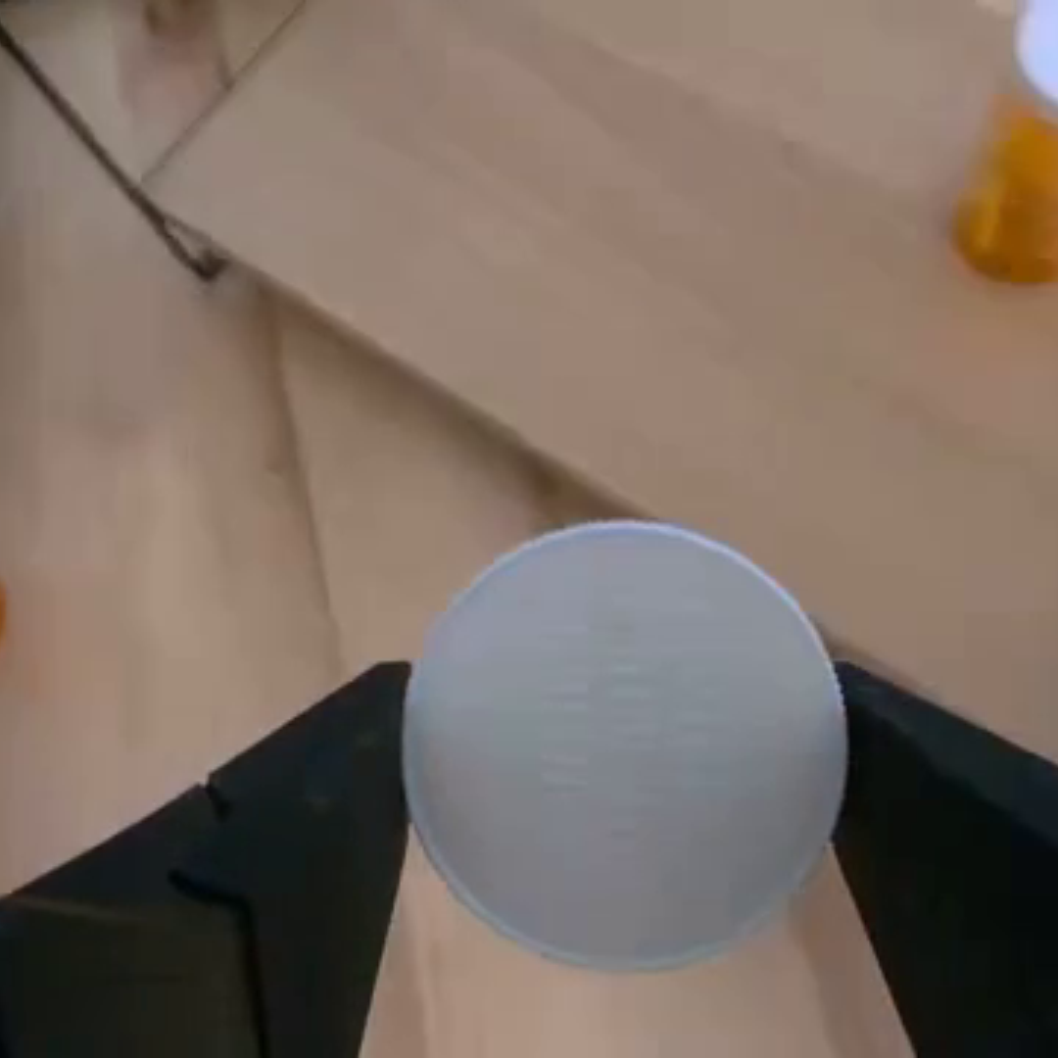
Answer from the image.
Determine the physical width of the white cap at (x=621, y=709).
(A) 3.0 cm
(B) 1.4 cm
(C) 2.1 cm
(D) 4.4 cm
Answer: D
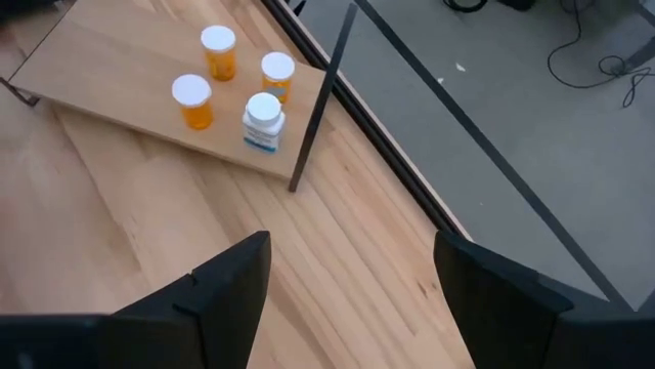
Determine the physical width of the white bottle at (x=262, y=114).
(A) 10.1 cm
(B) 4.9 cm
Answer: B
